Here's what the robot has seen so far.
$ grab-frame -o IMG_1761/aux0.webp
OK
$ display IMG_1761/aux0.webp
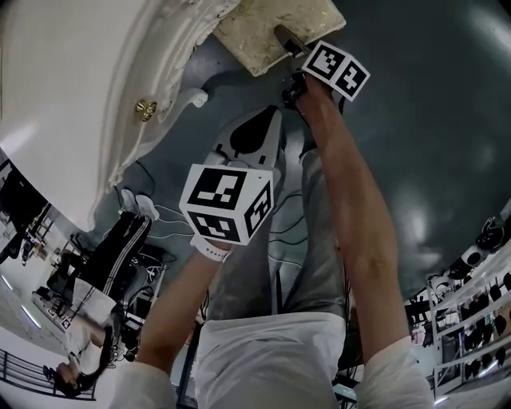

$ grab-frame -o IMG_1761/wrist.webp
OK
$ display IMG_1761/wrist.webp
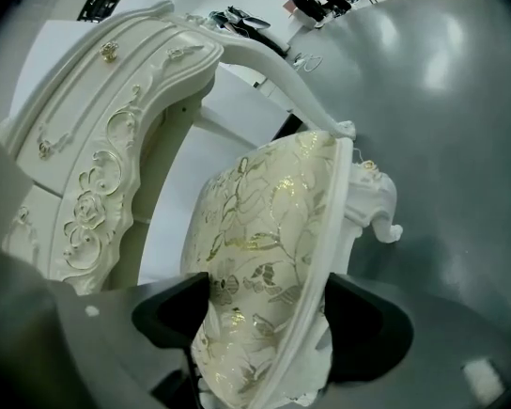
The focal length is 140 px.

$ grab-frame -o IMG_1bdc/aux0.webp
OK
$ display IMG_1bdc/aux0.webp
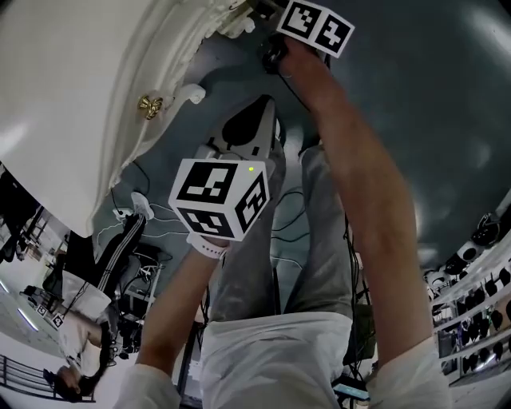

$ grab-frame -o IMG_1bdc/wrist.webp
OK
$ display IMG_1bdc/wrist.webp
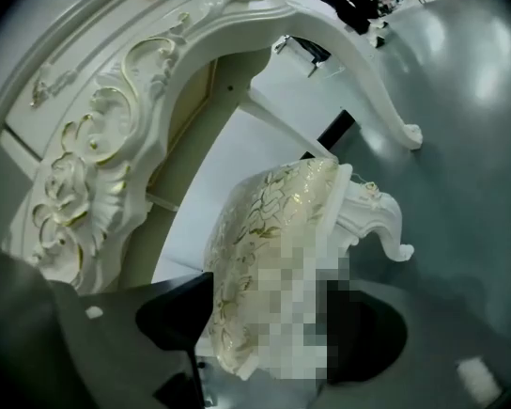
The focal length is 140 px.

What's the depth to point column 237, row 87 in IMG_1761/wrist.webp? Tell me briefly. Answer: Maybe 64.0 cm.
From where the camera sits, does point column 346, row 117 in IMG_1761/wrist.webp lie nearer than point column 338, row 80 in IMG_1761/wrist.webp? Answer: Yes.
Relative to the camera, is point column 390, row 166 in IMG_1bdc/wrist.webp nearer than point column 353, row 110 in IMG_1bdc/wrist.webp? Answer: Yes.
